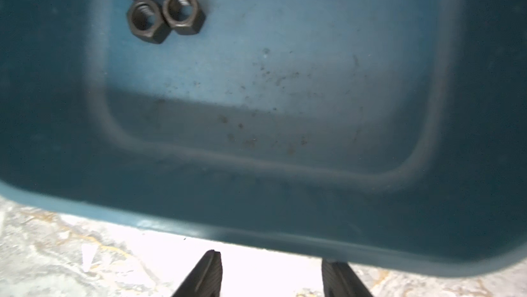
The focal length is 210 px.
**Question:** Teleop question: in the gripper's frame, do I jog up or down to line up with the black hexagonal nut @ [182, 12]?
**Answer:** up

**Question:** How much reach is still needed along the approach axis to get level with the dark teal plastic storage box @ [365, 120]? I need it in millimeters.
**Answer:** 66

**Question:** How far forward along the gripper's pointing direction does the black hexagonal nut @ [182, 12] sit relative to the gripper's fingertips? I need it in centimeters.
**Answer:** 9.1

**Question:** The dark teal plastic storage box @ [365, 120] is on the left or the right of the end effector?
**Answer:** right

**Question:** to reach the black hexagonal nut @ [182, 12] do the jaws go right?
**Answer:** Nope

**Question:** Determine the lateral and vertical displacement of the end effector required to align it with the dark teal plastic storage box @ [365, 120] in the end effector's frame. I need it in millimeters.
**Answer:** 58 to the right and 36 up

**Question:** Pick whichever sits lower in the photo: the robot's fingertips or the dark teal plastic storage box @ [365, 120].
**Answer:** The robot's fingertips

